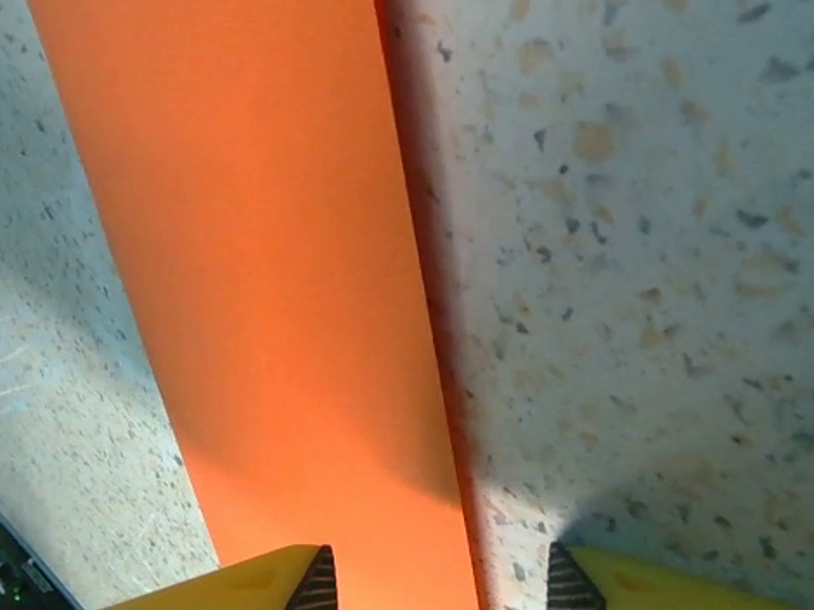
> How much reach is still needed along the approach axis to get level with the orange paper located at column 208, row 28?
1.5 inches
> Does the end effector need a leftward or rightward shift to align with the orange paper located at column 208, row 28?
left
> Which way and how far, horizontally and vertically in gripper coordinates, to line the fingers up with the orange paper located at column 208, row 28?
left: 1.4 inches and up: 2.7 inches
